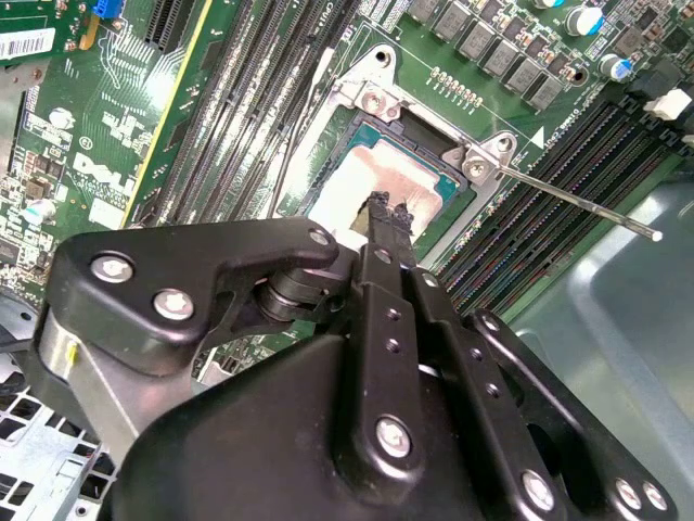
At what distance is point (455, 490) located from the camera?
6.7 centimetres

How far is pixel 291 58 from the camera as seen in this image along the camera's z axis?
149 millimetres

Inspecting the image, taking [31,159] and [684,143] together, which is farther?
[31,159]

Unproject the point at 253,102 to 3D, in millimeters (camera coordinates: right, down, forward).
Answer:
(-33, -57, 156)

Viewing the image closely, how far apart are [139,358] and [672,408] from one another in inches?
5.86

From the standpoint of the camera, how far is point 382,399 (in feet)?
0.22

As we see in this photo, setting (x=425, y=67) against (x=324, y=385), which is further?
(x=425, y=67)

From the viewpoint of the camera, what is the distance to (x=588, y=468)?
0.277 ft

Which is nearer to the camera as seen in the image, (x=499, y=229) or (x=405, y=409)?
(x=405, y=409)

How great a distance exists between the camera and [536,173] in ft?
0.55

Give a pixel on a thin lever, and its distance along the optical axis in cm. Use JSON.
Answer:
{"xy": [564, 195], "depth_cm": 12.7}

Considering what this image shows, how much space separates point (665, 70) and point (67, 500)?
0.29 meters

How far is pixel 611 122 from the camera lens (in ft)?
0.51

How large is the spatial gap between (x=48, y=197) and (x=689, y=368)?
246mm

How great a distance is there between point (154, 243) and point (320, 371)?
0.04 meters

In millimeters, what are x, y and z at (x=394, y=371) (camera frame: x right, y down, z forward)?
(9, 20, 75)

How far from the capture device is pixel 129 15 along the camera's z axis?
0.476ft

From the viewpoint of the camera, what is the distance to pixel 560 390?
0.10 meters
